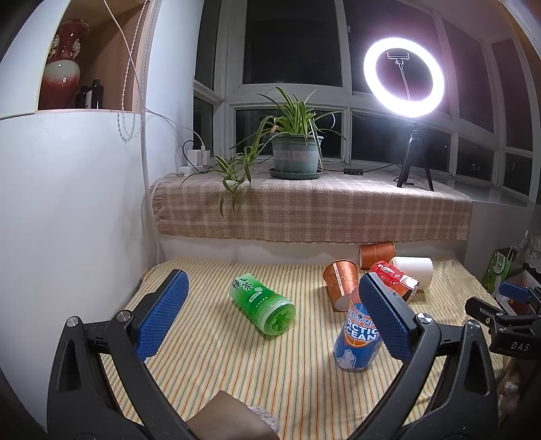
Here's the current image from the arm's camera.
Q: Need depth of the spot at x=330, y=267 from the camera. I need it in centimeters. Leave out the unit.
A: 38.8
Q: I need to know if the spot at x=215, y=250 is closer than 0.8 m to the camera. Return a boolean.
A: true
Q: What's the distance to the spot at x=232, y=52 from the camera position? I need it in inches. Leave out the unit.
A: 37.1
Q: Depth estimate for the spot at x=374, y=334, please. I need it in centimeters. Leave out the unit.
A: 19.0
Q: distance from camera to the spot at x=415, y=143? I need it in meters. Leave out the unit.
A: 0.466
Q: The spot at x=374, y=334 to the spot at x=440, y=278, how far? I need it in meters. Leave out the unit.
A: 0.353
